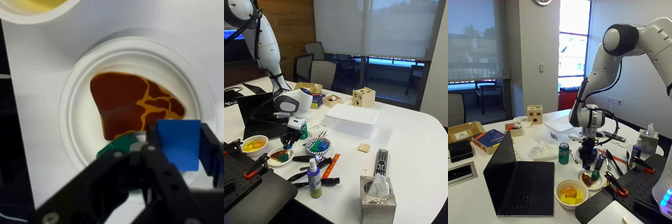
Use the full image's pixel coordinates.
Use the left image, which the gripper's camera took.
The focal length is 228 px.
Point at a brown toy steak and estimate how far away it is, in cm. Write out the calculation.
Position in the image: (123, 101)
Opposite edges: (97, 109), (165, 88)
Apparent size = √((165 - 97)² + (109 - 88)²) = 71 px
Physical size ≈ 6.6 cm
Distance from the camera = focal length · physical size / apparent size = 228 · 6.6 / 71 = 21.2 cm
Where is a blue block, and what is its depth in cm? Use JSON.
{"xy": [181, 147], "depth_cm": 15.5}
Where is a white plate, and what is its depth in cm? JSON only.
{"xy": [81, 107], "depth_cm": 23.2}
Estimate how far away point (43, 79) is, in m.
0.25
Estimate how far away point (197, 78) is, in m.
0.19
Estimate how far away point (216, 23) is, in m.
0.19
